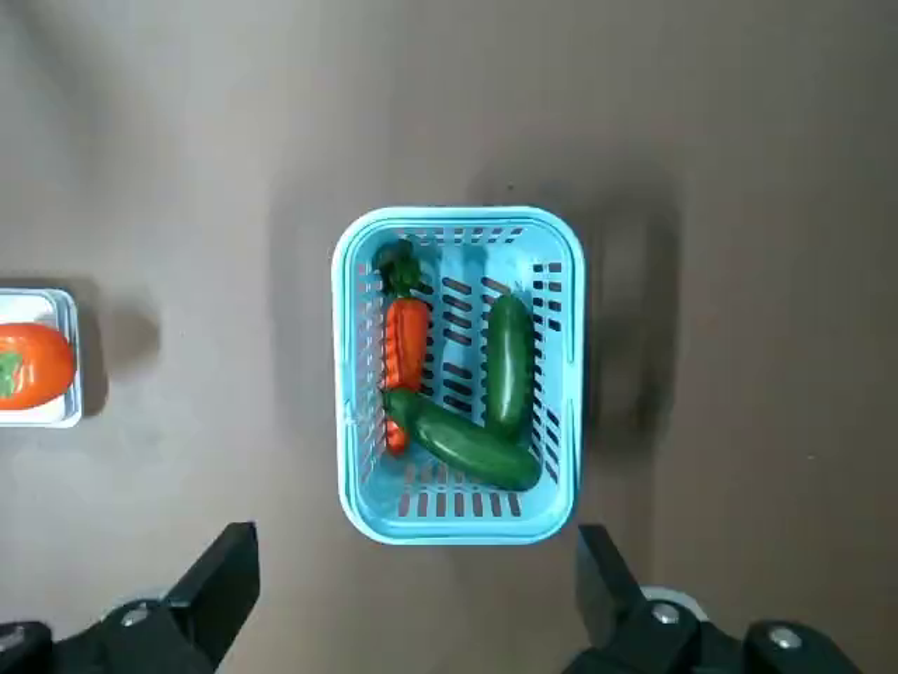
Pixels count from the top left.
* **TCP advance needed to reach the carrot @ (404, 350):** 0.393 m
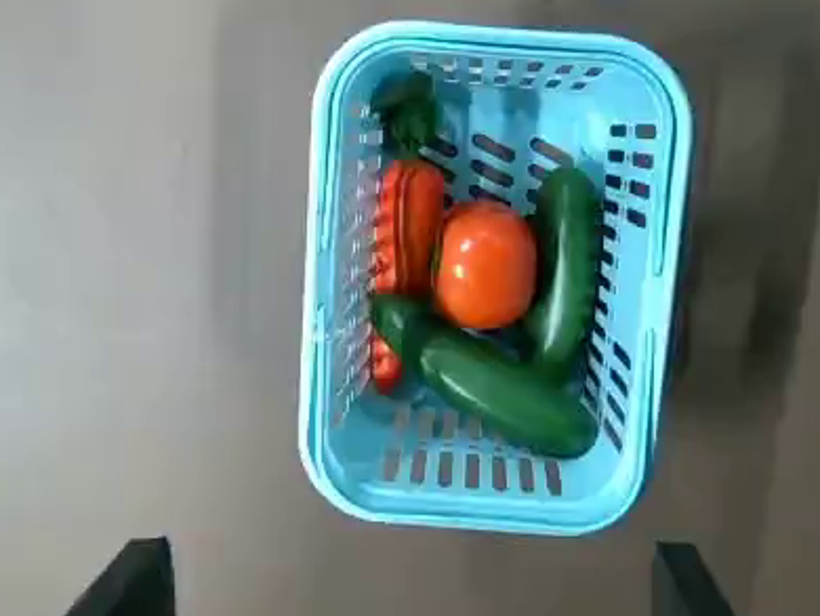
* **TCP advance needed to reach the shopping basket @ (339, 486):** 0.298 m
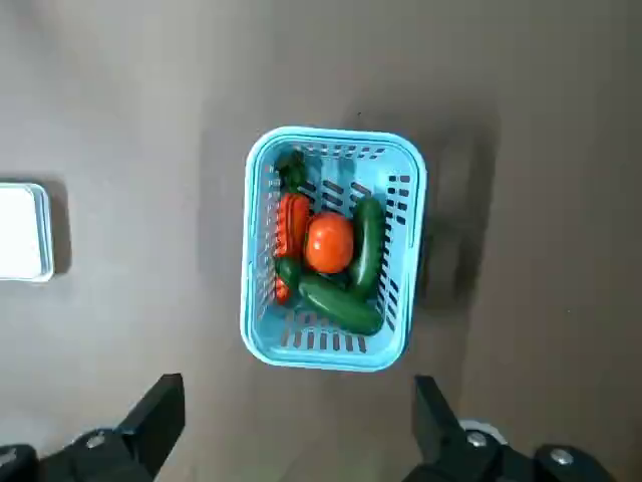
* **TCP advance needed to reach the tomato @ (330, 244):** 0.361 m
